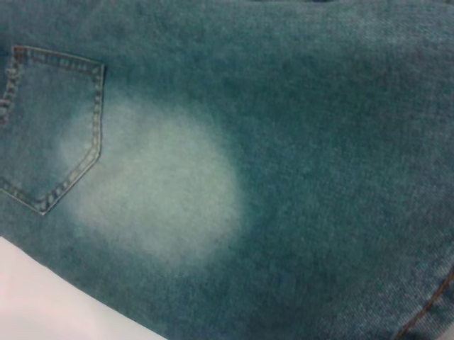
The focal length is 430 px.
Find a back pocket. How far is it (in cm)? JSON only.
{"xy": [51, 104], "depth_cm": 32.6}
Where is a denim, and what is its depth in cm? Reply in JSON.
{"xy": [230, 168], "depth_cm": 23.7}
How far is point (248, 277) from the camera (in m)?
0.221
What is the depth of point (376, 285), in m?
0.190
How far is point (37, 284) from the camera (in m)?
0.304
